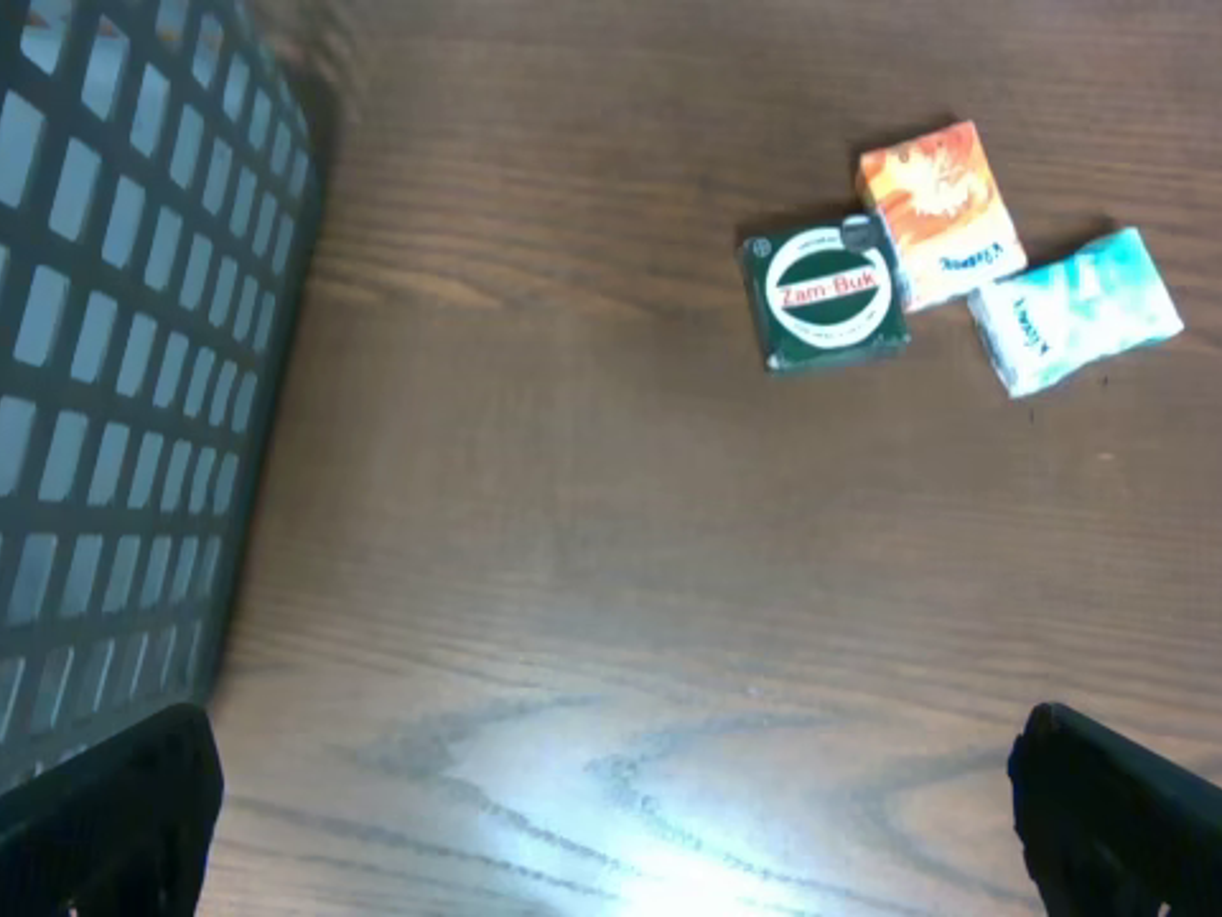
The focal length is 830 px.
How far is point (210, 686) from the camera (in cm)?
38.3
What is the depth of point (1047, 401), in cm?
38.3
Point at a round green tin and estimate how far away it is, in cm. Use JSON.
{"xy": [828, 296], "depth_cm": 37.1}
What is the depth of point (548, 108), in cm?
41.7
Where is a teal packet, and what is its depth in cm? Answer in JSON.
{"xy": [1078, 306], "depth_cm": 35.4}
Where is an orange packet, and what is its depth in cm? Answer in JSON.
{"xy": [938, 210], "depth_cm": 37.0}
